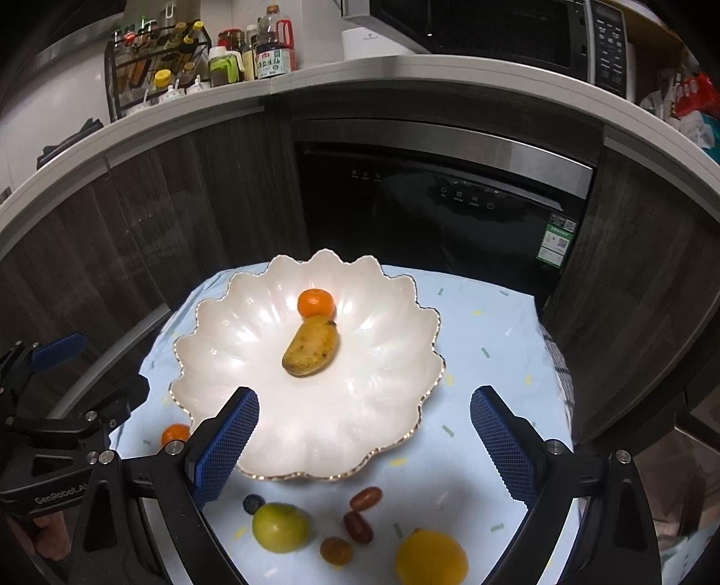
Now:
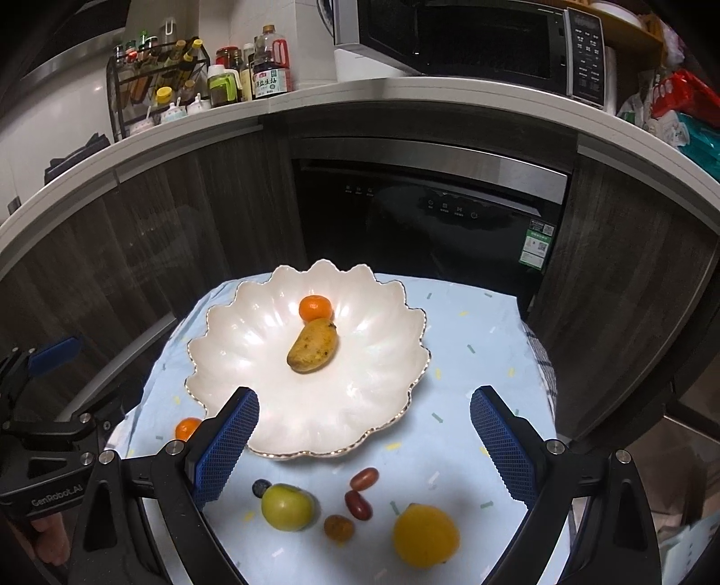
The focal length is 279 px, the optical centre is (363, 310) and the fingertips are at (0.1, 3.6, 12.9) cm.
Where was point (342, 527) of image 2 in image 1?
[339, 552]
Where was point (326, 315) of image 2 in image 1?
[327, 311]
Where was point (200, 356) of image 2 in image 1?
[188, 356]
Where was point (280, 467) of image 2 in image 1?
[273, 482]
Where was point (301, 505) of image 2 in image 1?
[295, 528]
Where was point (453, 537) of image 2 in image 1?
[462, 567]
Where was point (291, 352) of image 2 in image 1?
[287, 353]
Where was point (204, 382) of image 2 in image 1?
[191, 385]
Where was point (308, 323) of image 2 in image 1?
[306, 319]
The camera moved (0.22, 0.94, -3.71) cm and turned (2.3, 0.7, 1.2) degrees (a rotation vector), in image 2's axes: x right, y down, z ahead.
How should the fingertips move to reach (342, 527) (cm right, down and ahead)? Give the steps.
Match in image 1: (339, 552)
Lens distortion: too large to triangulate
Depth ≈ 18.5 cm
Right of the camera ≈ -1.9 cm
Down from the camera ≈ 18.8 cm
Offset = (right, down, depth) − fingertips = (-1.9, 18.8, 18.5) − (0.1, 3.6, 12.9) = (-2.0, 15.2, 5.6) cm
Is that point where the fingertips would close? no
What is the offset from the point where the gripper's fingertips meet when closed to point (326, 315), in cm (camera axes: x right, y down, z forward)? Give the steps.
Match in image 1: (327, 311)
Lens distortion: small
Without the rotation = (327, 311) rotated by (-2.3, -0.7, -1.2) degrees = (324, 323)
Disparity in y = 323 − 315 = 8 px, too small to triangulate
Depth ≈ 37.1 cm
Right of the camera = (x − centre x) × depth ÷ focal length = (326 − 363) × 37.1 ÷ 279 = -4.9 cm
Down from the camera = (y − centre y) × depth ÷ focal length = (315 − 310) × 37.1 ÷ 279 = 0.7 cm
Offset = (right, down, depth) − fingertips = (-4.9, 0.7, 37.1) − (0.1, 3.6, 12.9) = (-5.0, -2.9, 24.2) cm
Is that point where the fingertips would close? no
